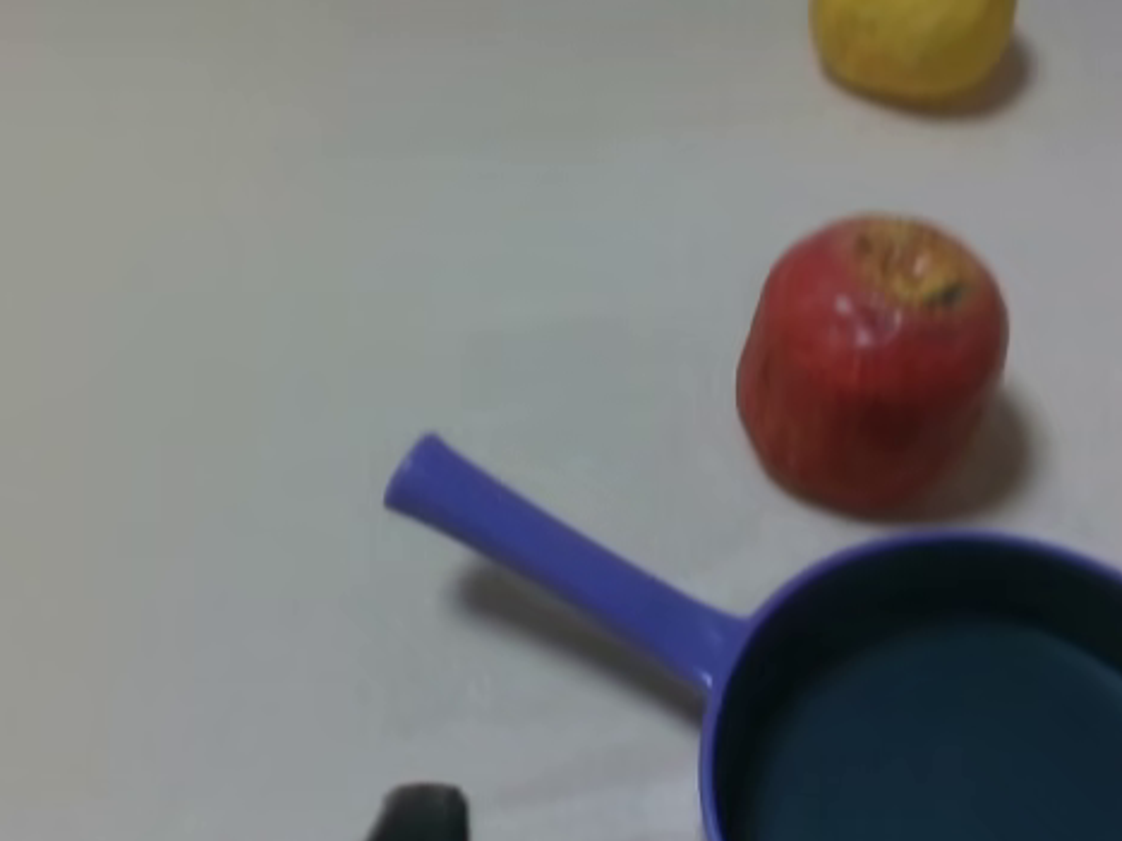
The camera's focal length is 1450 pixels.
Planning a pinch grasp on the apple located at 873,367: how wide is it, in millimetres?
The apple located at 873,367 is roughly 66 millimetres across.
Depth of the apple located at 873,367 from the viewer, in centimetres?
The camera sees the apple located at 873,367 at a depth of 38.3 centimetres.
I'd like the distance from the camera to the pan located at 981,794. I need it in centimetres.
The camera sees the pan located at 981,794 at a depth of 37.1 centimetres.
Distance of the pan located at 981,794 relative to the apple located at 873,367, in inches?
The actual distance between the apple located at 873,367 and the pan located at 981,794 is close to 4.4 inches.
